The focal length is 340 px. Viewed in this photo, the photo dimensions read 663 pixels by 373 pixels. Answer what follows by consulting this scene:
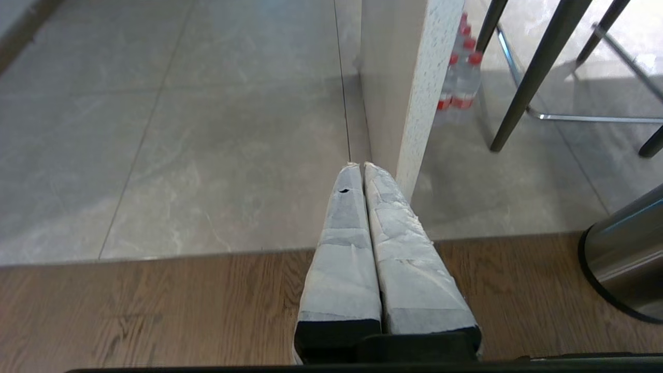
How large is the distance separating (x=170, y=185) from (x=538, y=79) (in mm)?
927

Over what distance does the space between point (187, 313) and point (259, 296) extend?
15.5 cm

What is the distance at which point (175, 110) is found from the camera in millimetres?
1076

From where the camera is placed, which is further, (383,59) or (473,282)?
(473,282)

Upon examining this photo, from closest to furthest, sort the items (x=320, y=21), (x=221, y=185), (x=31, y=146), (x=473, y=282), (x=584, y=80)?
1. (x=473, y=282)
2. (x=221, y=185)
3. (x=31, y=146)
4. (x=584, y=80)
5. (x=320, y=21)

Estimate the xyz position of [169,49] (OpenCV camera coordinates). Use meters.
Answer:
(-0.610, -0.545, 1.269)

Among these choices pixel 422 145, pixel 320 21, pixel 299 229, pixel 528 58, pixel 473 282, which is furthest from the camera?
pixel 320 21

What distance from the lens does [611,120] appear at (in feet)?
2.586

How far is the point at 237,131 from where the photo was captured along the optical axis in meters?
1.013

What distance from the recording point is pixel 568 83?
1084 mm

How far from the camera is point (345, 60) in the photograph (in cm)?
119.4

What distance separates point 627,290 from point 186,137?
1.132m

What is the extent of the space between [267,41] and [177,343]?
1.064 meters

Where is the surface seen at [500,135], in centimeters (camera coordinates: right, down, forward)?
(44.6, -15.1, 88.0)

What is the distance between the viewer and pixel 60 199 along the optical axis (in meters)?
0.895

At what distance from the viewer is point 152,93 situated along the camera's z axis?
1126 millimetres

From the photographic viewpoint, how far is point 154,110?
1.079m

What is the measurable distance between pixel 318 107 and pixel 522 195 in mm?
627

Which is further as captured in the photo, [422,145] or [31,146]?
[31,146]

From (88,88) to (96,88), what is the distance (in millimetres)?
26

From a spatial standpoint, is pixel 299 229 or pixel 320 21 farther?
pixel 320 21

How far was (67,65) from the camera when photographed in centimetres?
123.8

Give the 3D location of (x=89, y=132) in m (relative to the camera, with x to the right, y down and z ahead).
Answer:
(-0.742, -0.187, 1.033)
